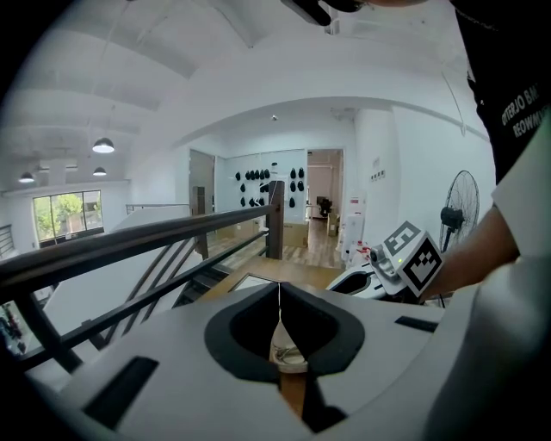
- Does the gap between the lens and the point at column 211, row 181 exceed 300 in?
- No
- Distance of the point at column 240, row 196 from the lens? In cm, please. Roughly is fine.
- Close to 372 cm.
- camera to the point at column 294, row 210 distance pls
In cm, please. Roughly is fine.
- About 323 cm from the camera.
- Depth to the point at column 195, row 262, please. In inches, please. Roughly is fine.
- The point at column 195, row 262 sits about 76 in away.
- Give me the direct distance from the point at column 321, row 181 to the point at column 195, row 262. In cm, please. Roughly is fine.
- Looks like 510 cm.
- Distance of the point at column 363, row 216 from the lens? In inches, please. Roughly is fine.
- The point at column 363, row 216 sits about 77 in away.
